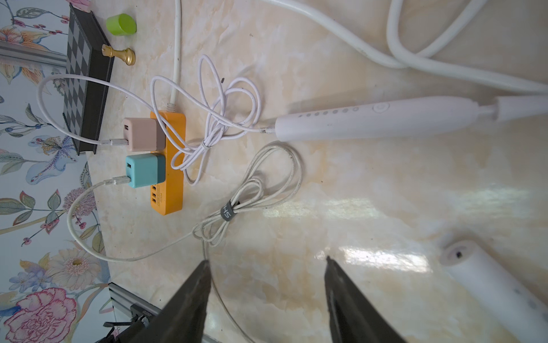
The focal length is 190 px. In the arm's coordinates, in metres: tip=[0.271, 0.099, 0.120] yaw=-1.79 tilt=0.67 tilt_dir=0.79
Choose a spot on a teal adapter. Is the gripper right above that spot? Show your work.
Teal adapter: pixel (145, 166)
Going straight down, the gripper lands at: (332, 208)
Error right in the image ~ -0.241 m
Error up in the image ~ 0.026 m
Image right, in the arm's axes = (cos(yaw), sin(yaw)) = (cos(-1.79), sin(-1.79)) = (-0.217, -0.976)
Image up, in the arm's axes = (-sin(yaw), cos(yaw)) = (0.976, -0.217)
Move = error right * image right + error up * image up = -0.241 * (-0.217, -0.976) + 0.026 * (0.976, -0.217) = (0.078, 0.230) m
New position = tip + move = (0.271, 0.099) + (0.078, 0.230) = (0.349, 0.329) m
Distance to move = sqrt(0.078**2 + 0.230**2) = 0.243 m
Lined up (within 0.02 m)? 0.243 >= 0.02, so no
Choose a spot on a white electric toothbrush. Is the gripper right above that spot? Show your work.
White electric toothbrush: pixel (427, 116)
Going straight down, the gripper lands at: (332, 208)
Error right in the image ~ 0.063 m
Error up in the image ~ 0.076 m
Image right, in the arm's axes = (cos(yaw), sin(yaw)) = (cos(-1.79), sin(-1.79)) = (-0.217, -0.976)
Image up, in the arm's axes = (-sin(yaw), cos(yaw)) = (0.976, -0.217)
Move = error right * image right + error up * image up = 0.063 * (-0.217, -0.976) + 0.076 * (0.976, -0.217) = (0.061, -0.078) m
New position = tip + move = (0.271, 0.099) + (0.061, -0.078) = (0.332, 0.021) m
Distance to move = sqrt(0.061**2 + (-0.078)**2) = 0.099 m
Lined up (within 0.02 m)? 0.099 >= 0.02, so no
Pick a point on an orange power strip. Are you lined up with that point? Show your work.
Orange power strip: pixel (166, 192)
Going straight down, the gripper lands at: (332, 208)
Error right in the image ~ -0.248 m
Error up in the image ~ -0.016 m, ignoring height (the point only appears above the landing spot because of the viewpoint)
Image right, in the arm's axes = (cos(yaw), sin(yaw)) = (cos(-1.79), sin(-1.79)) = (-0.217, -0.976)
Image up, in the arm's axes = (-sin(yaw), cos(yaw)) = (0.976, -0.217)
Move = error right * image right + error up * image up = -0.248 * (-0.217, -0.976) + (-0.016) * (0.976, -0.217) = (0.038, 0.246) m
New position = tip + move = (0.271, 0.099) + (0.038, 0.246) = (0.309, 0.345) m
Distance to move = sqrt(0.038**2 + 0.246**2) = 0.249 m
Lined up (within 0.02 m)? 0.249 >= 0.02, so no
